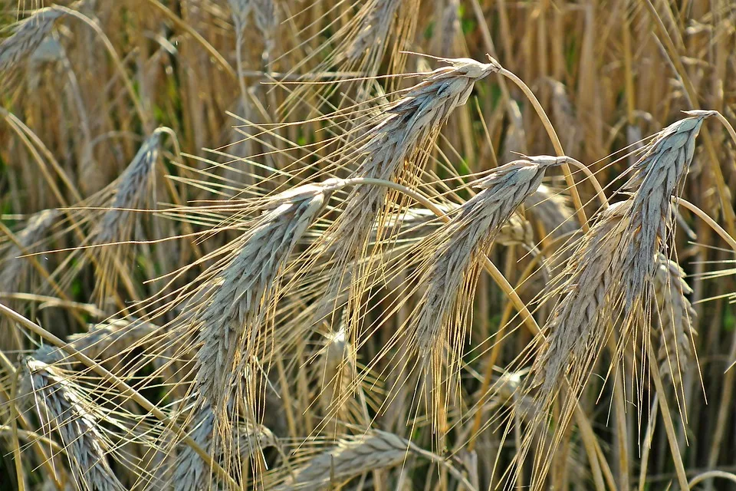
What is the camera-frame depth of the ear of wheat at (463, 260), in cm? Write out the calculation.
Edges: (551, 155), (418, 350)
True size across the line of sight ≈ 8.6 cm
Apparent size = √((551 − 418)² + (350 − 155)²) = 236 px
Focal length ≈ 3240 px
Depth = focal length × true size ÷ apparent size = 3240 × 8.6 ÷ 236 = 118.1 cm
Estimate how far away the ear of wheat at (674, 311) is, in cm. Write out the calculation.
Edges: (671, 259), (677, 383)
True size across the line of sight ≈ 5.0 cm
Apparent size = √((677 − 671)² + (383 − 259)²) = 124 px
Depth = focal length × true size ÷ apparent size = 3240 × 5.0 ÷ 124 = 130.6 cm
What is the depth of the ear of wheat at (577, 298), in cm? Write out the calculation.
Edges: (607, 209), (554, 394)
True size across the line of sight ≈ 7.0 cm
Apparent size = √((607 − 554)² + (394 − 209)²) = 192 px
Depth = focal length × true size ÷ apparent size = 3240 × 7.0 ÷ 192 = 118.1 cm
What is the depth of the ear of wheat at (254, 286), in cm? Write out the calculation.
Edges: (314, 184), (199, 404)
True size across the line of sight ≈ 9.0 cm
Apparent size = √((314 − 199)² + (404 − 184)²) = 248 px
Depth = focal length × true size ÷ apparent size = 3240 × 9.0 ÷ 248 = 117.6 cm
